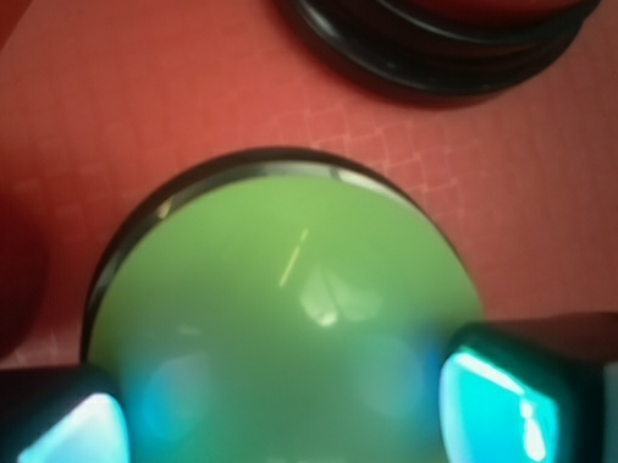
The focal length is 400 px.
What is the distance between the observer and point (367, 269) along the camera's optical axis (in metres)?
0.07

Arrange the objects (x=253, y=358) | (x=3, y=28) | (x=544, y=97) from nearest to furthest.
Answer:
(x=253, y=358)
(x=3, y=28)
(x=544, y=97)

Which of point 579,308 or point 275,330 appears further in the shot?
point 579,308

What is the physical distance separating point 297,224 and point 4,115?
78 millimetres

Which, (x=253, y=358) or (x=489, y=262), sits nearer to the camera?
(x=253, y=358)

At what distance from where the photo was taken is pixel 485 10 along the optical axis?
7.4cm

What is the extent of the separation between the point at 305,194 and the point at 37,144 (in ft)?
0.23

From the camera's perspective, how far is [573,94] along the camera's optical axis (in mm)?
111

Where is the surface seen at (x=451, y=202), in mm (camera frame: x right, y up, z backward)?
(36, 7, -104)

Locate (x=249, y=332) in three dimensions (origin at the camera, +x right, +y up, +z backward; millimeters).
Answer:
(-9, -16, -62)

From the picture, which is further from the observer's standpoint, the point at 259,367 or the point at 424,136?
the point at 424,136

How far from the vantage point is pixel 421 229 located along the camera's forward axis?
0.221 ft

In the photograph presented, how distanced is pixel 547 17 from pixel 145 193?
3.66 inches

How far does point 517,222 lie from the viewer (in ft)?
0.35

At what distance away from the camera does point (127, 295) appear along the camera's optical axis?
2.40 inches

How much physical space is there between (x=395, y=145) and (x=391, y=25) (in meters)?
0.03

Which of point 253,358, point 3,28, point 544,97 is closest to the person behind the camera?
point 253,358

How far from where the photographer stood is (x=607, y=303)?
0.11m

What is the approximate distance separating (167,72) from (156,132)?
0.01 metres

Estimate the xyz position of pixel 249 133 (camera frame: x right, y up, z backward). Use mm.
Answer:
(-14, 23, -96)

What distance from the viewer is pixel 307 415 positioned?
0.212ft

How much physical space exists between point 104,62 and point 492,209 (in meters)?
0.10

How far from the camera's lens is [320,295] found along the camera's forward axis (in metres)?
0.06
